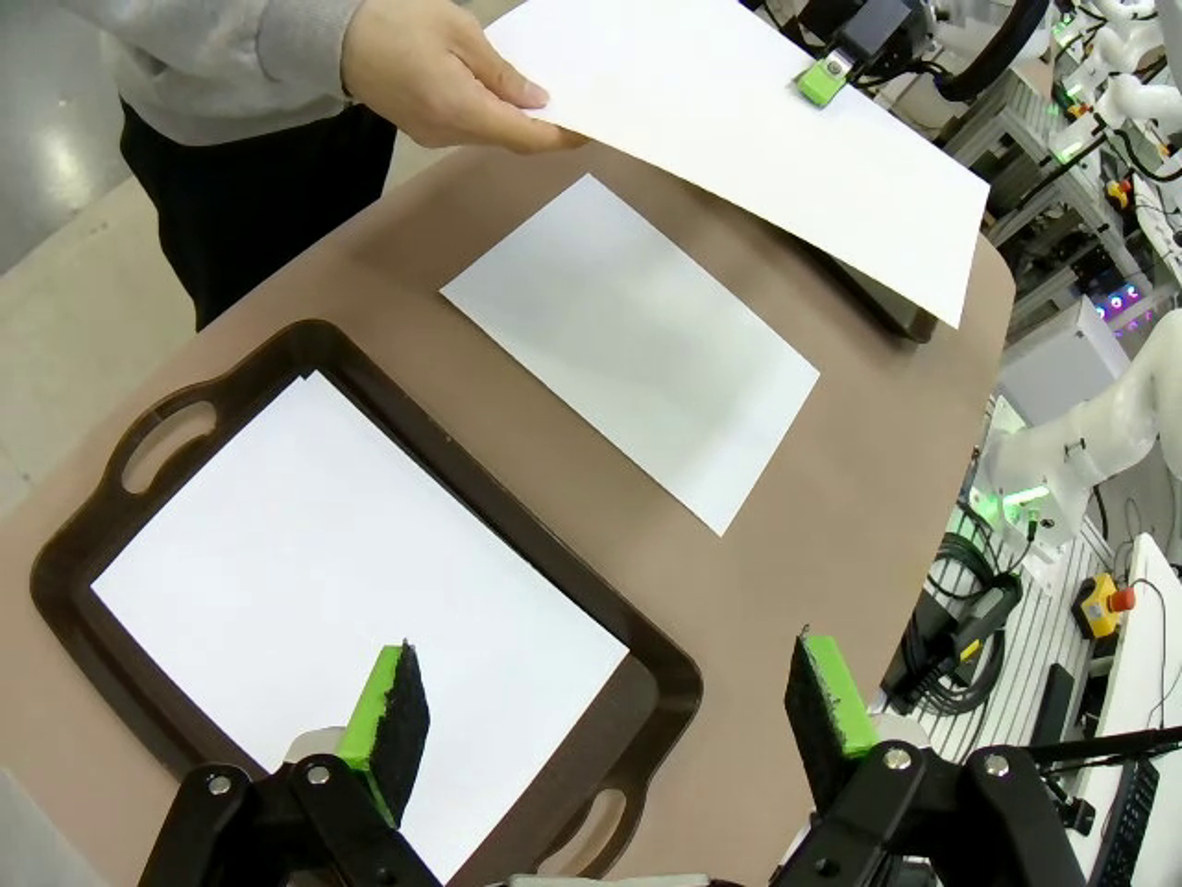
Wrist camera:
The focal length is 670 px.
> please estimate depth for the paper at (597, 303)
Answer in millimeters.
It's roughly 552 millimeters from the lens.
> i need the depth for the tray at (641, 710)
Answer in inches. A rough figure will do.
I'd say 17 inches.
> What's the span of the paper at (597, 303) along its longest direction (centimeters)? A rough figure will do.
It comes to about 29 centimeters.
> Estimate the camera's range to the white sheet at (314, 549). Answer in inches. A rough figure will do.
Approximately 16 inches.
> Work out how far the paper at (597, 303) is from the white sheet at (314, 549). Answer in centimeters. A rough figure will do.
They're about 30 centimeters apart.
